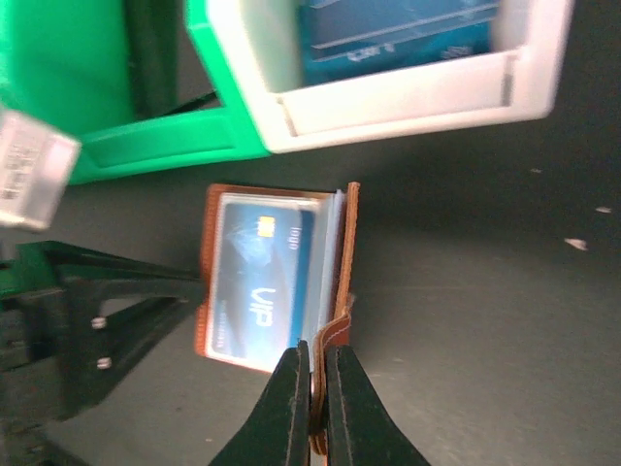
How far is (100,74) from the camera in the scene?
0.225 metres

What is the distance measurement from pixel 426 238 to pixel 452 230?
1.3 cm

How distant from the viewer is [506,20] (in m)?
0.159

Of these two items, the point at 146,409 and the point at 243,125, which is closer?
the point at 243,125

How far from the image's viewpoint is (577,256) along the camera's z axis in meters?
0.166

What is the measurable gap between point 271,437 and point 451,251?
15.2cm

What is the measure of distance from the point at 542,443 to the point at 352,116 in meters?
0.169

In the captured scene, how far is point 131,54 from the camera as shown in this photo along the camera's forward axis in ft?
0.789

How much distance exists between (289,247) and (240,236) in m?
0.031

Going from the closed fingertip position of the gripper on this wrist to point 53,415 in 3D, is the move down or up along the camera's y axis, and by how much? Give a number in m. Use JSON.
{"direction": "down", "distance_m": 0.039}

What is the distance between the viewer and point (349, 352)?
84mm

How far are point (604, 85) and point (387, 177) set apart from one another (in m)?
0.100

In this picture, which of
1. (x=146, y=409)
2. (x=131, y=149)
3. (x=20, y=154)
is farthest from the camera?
(x=146, y=409)

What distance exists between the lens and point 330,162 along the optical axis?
0.677ft

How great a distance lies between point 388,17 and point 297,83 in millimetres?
52

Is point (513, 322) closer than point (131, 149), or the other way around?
point (513, 322)

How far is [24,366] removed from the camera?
5.38 inches

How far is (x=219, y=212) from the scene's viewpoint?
8.67 inches

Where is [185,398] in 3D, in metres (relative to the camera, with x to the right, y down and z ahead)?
(-0.076, 0.103, 0.236)

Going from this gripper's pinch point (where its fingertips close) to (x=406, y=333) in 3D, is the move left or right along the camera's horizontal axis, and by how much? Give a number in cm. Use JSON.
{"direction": "right", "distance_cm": 4.7}

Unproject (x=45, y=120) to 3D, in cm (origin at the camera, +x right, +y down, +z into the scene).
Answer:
(-13.5, -5.8, 19.3)

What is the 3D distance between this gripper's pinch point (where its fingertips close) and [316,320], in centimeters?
9.9

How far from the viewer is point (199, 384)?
0.233 m

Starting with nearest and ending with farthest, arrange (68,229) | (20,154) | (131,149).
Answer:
(20,154) → (131,149) → (68,229)

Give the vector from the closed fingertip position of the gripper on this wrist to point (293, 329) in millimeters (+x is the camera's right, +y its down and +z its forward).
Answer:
(-10, 16, 103)

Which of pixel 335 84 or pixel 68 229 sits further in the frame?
pixel 68 229

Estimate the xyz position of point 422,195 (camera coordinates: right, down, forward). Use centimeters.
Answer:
(5.8, -1.9, 18.9)
